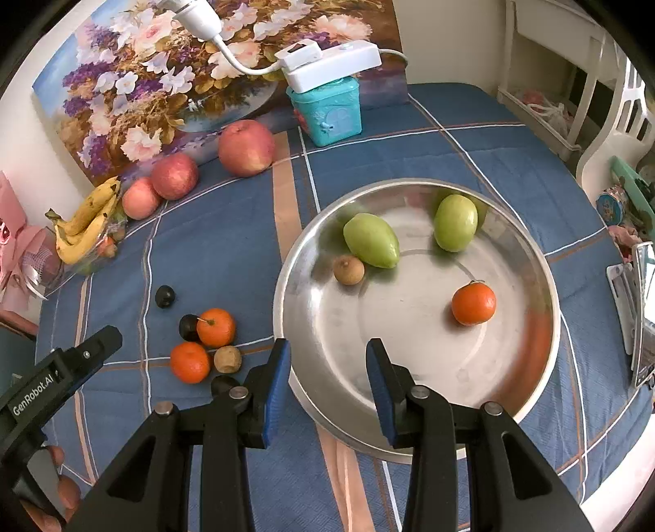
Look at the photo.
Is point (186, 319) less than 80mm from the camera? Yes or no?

No.

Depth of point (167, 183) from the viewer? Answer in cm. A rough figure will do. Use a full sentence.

Point (167, 183) appears at a camera distance of 28cm.

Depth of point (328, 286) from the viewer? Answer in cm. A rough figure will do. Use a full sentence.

Point (328, 286) has a depth from the camera of 21cm.

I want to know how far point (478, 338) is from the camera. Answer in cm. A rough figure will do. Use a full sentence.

The distance between the lens and point (478, 338) is 17cm.

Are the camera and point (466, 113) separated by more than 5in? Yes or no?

Yes.

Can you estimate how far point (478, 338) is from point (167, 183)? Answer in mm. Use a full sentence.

The distance of point (167, 183) from point (478, 338) is about 404mm.

